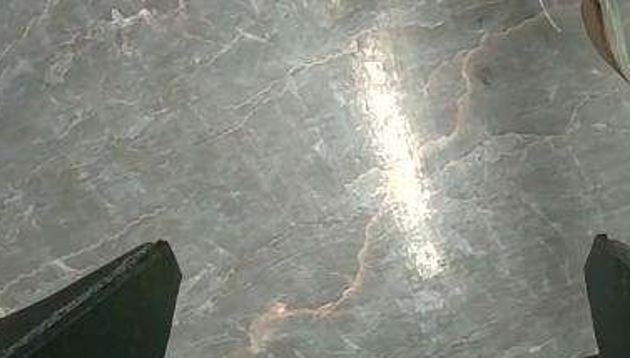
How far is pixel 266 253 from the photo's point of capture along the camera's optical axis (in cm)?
37.6

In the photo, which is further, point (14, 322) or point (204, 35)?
point (204, 35)

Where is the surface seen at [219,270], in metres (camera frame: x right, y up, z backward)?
(-0.048, -0.047, -0.383)

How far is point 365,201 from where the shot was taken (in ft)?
1.170

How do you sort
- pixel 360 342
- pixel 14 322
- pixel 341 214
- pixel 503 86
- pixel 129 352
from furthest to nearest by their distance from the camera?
1. pixel 360 342
2. pixel 341 214
3. pixel 503 86
4. pixel 129 352
5. pixel 14 322

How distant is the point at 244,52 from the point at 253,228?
90 millimetres

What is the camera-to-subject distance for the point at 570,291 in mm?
357

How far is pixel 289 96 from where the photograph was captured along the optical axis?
13.51 inches

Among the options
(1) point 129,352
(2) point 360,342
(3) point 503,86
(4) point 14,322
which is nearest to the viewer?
(4) point 14,322

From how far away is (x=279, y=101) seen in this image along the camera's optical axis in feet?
1.131

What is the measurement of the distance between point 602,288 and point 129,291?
86mm

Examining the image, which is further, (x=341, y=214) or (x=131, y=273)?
(x=341, y=214)

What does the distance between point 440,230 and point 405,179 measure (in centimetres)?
3.2

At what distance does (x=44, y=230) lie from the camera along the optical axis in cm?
39.1

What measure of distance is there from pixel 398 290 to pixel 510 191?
0.256 feet

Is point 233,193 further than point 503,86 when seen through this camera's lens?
Yes

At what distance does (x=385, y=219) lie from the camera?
0.359 m

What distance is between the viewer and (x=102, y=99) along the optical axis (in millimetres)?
359

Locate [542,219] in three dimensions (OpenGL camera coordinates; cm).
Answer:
(11.2, -2.0, -34.5)

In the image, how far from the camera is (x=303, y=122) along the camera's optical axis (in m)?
0.347

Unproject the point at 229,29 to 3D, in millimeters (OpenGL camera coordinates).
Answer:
(-38, 69, -336)

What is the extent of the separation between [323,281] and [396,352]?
56mm

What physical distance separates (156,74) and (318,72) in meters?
0.078
